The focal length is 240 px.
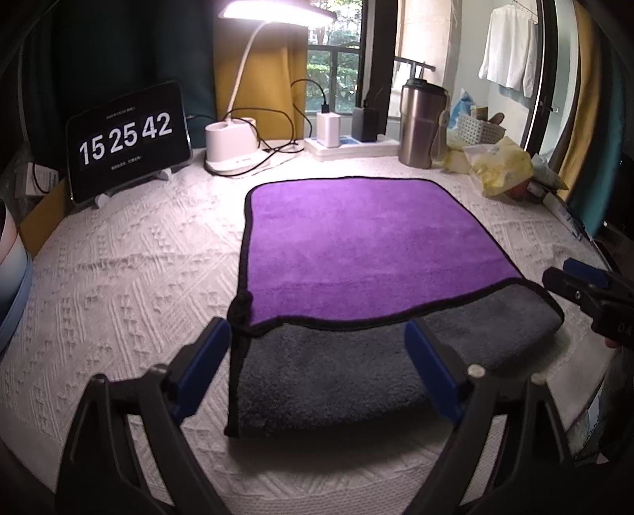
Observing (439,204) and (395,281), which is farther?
(439,204)

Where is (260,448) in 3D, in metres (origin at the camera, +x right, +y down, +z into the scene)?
(-0.031, 0.111, 0.105)

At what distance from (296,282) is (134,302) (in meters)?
0.150

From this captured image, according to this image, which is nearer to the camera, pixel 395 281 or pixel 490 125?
pixel 395 281

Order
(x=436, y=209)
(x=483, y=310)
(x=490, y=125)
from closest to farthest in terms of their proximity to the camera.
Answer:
1. (x=483, y=310)
2. (x=436, y=209)
3. (x=490, y=125)

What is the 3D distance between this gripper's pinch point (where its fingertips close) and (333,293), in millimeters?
60

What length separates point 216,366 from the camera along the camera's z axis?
0.089 meters

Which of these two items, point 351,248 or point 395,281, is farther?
point 351,248

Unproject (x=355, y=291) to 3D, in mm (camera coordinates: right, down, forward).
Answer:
(32, 28, 190)

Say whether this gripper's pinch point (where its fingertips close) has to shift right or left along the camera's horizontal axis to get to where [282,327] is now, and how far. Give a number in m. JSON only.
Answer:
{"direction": "left", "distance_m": 0.019}

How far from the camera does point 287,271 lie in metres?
0.205

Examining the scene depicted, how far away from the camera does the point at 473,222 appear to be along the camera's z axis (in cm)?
27.5

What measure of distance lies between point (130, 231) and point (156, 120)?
230mm

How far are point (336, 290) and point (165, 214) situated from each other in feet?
0.777

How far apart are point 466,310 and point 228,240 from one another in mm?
232

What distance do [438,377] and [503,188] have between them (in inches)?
15.84

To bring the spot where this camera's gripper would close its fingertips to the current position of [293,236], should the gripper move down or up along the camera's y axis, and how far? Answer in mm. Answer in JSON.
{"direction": "up", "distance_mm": 55}

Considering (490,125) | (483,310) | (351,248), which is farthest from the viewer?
(490,125)

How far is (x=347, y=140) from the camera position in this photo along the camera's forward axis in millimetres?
426

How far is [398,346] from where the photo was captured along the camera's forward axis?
0.146 meters

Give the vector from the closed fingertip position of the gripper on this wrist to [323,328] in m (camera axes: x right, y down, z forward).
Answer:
(0.006, 0.012, 0.023)

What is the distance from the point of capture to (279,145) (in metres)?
0.445

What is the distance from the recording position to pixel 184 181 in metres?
0.334

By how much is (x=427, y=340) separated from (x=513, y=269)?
0.222 metres

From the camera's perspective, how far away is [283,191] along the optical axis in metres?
0.307

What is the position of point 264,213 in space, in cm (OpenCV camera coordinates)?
(-5.7, -4.9, 26.9)

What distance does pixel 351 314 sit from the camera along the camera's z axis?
17.4cm
